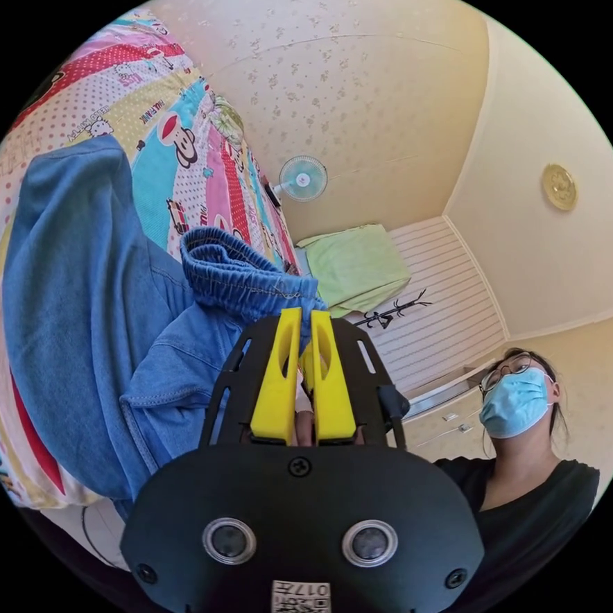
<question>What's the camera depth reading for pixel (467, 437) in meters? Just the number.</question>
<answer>0.68</answer>
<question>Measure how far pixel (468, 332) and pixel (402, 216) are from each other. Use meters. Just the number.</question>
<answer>1.65</answer>
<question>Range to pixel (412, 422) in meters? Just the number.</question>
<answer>1.20</answer>
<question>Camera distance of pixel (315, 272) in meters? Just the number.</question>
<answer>2.03</answer>
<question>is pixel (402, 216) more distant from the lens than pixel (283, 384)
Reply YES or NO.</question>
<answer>YES.</answer>
